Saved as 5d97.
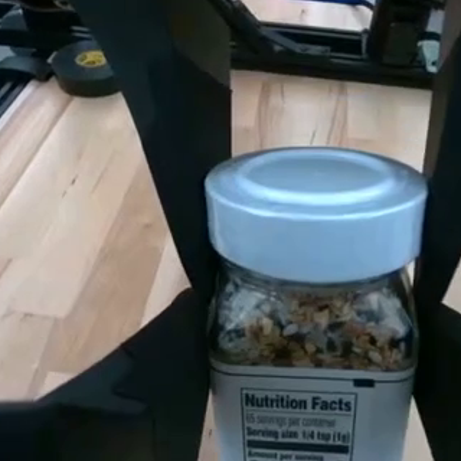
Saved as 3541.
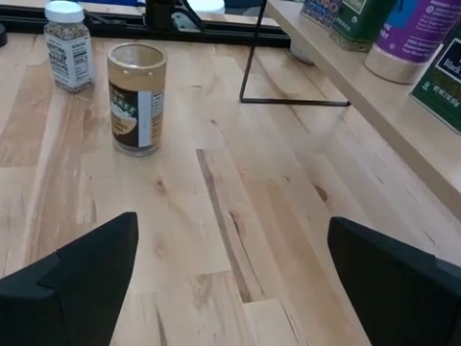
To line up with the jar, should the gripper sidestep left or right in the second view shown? left
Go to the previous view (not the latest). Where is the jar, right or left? right
